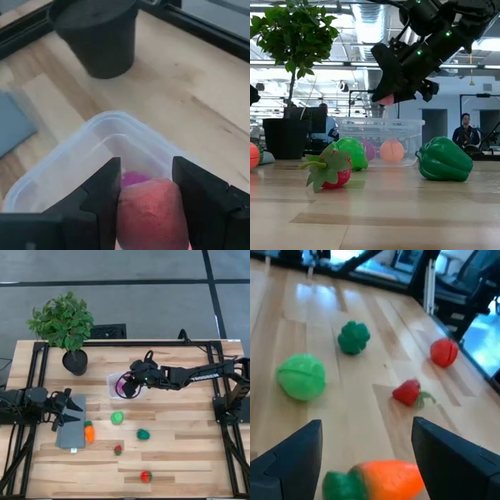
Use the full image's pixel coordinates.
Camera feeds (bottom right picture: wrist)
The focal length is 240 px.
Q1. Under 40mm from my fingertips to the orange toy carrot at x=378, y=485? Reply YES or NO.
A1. NO

